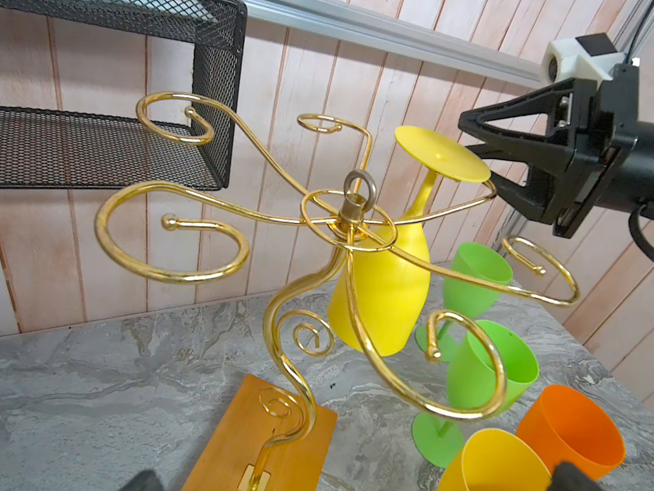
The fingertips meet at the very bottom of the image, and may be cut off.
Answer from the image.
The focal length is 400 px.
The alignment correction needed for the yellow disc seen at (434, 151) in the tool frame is 5.5 cm to the right and 2.6 cm up.
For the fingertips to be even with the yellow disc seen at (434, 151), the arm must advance 21.7 cm.
